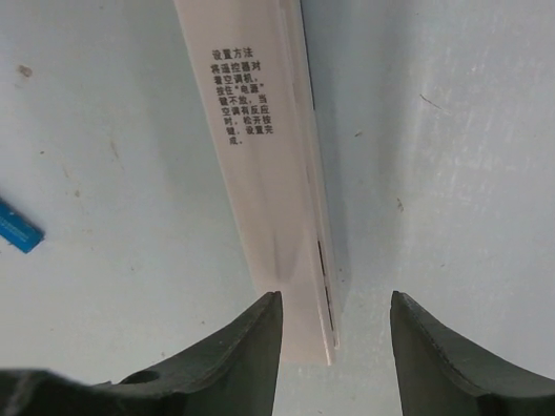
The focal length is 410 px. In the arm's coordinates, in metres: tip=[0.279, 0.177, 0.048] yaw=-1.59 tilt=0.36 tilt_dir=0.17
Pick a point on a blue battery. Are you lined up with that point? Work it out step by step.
Blue battery: at (15, 228)
Going straight down, the gripper lands at: (341, 259)
Gap right in the picture: about -0.139 m
Gap up in the picture: about 0.013 m
Picture right, in the arm's axes = (cos(yaw), sin(yaw)) = (cos(-1.59), sin(-1.59)) = (-0.019, -1.000)
Picture up, in the arm's axes = (-sin(yaw), cos(yaw)) = (1.000, -0.019)
Move = gap right * picture right + gap up * picture up = -0.139 * (-0.019, -1.000) + 0.013 * (1.000, -0.019) = (0.016, 0.139) m
New position = tip + move = (0.279, 0.177) + (0.016, 0.139) = (0.295, 0.316) m
Length of the move = sqrt(0.016^2 + 0.139^2) = 0.140 m
Lined up (within 0.02 m)? 0.140 >= 0.02, so no
